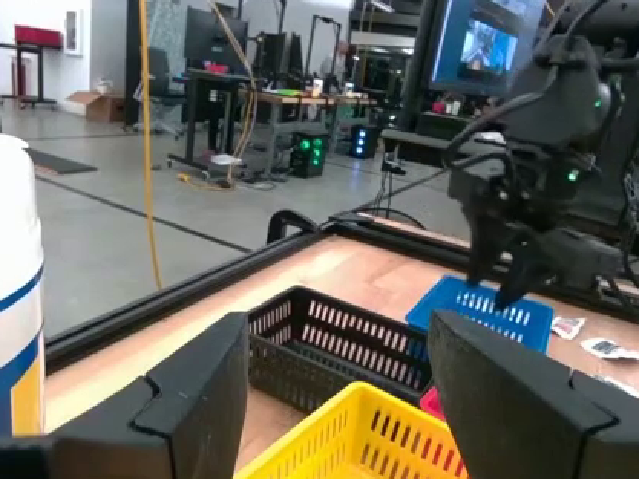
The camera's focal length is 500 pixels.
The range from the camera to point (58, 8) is 4.72m.
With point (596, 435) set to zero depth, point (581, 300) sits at 0.64m.
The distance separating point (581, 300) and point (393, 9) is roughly 4.98m.
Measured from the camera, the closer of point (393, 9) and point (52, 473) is point (52, 473).
